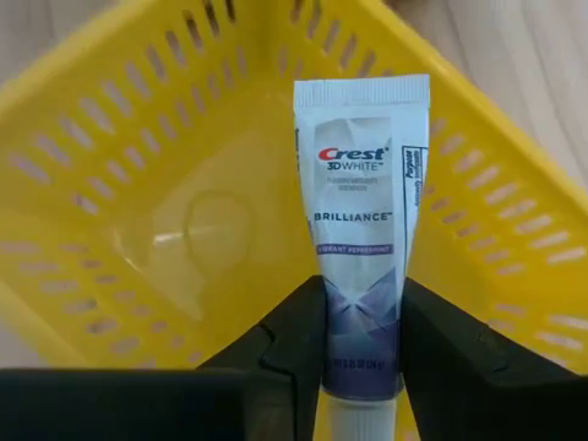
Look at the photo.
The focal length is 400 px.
- Is the surface at x=254, y=148 or is the white toothpaste tube seen at x=360, y=184 the farther one from the camera?
- The surface at x=254, y=148.
- Does the surface at x=401, y=30 lie farther from the camera than the surface at x=76, y=219? Yes or no?
- No.
- How do the surface at x=88, y=152 and the surface at x=365, y=348 compare, which is closer to the camera?
- The surface at x=365, y=348.
- Range to the surface at x=587, y=88?
- Approximately 177 millimetres.
